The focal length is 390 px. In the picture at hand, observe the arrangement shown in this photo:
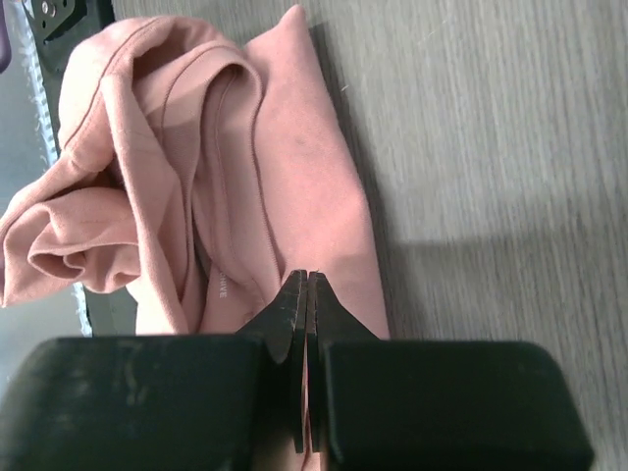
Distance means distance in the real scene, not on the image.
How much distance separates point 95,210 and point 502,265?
175mm

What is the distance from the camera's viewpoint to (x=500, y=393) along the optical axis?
3.2cm

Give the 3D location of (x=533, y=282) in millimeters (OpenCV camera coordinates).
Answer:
(83, 18, 146)

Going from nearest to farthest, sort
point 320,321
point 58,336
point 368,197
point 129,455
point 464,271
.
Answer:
point 129,455 < point 320,321 < point 464,271 < point 368,197 < point 58,336

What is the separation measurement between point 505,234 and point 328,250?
7.1 centimetres

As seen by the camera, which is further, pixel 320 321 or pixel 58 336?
pixel 58 336

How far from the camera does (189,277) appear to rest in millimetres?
168

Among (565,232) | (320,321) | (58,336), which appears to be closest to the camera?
(320,321)

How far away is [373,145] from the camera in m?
0.175

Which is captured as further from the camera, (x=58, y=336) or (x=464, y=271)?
(x=58, y=336)

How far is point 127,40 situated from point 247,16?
2.81 inches

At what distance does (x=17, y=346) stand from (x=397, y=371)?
61.3 cm

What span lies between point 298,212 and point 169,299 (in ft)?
0.209

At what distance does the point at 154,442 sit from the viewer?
30 millimetres

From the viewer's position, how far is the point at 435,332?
171 millimetres

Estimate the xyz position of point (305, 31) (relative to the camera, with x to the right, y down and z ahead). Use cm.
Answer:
(-0.4, -9.0, 17.0)

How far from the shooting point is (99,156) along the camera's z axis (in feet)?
0.558

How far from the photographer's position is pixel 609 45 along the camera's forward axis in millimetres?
123

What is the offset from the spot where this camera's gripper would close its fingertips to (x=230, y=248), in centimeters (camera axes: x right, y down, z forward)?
(-3.7, -1.2, 3.0)

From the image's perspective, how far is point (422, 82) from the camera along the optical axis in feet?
0.519

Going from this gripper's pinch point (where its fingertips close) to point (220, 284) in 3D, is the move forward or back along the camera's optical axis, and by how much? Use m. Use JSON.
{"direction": "forward", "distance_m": 0.032}

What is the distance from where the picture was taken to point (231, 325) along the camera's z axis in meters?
0.183

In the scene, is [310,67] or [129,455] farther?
[310,67]

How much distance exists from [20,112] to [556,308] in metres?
0.476

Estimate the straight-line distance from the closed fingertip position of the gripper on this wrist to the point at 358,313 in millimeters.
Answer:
27

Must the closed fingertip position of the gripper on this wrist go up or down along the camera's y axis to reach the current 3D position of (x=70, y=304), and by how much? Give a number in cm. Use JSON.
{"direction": "down", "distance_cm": 5.1}

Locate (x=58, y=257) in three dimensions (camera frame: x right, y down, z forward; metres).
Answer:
(-0.116, 0.010, 0.172)
